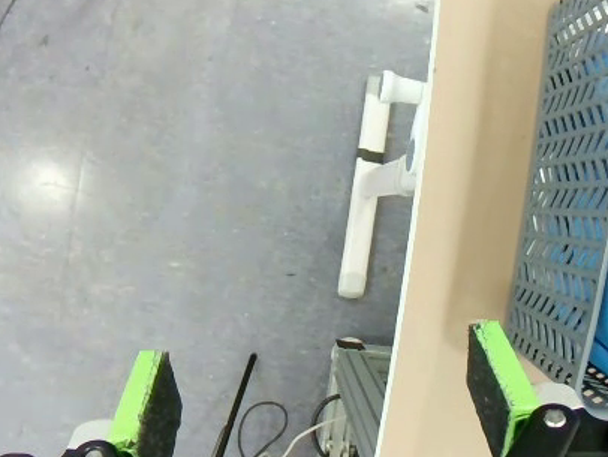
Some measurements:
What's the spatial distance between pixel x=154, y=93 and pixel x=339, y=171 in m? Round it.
Around 0.5 m.
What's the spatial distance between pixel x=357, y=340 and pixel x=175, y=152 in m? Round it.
Around 0.6 m.
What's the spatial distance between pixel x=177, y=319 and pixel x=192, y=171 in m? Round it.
Around 0.4 m.
